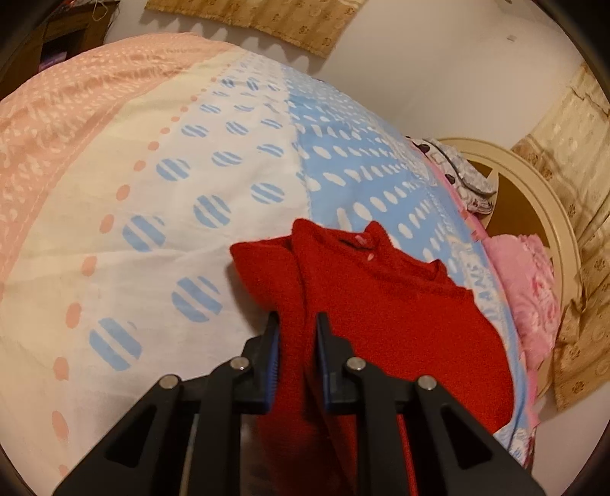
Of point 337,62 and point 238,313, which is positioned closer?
point 238,313

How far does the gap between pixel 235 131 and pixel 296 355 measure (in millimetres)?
248

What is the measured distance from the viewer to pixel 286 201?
0.686 ft

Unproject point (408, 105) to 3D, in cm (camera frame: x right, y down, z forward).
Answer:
(104.9, -146.0, 166.1)

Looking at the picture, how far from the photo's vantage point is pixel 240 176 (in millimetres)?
199

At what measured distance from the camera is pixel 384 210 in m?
0.320

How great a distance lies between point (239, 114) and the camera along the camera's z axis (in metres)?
0.264

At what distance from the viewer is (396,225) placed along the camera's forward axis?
0.315 metres

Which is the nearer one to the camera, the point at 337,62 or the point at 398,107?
the point at 337,62

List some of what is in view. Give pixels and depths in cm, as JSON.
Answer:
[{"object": "red sweater", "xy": [400, 305], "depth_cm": 19.7}]

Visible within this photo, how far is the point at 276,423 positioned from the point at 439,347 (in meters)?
0.183

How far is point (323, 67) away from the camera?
139.6 centimetres

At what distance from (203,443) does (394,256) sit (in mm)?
230

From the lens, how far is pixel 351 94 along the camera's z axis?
1.613 metres

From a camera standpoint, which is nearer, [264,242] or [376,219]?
[264,242]

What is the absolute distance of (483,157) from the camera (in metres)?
1.062

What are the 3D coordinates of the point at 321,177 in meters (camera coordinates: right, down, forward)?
(0.028, -0.098, 0.266)

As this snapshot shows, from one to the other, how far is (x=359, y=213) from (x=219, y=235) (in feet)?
0.589
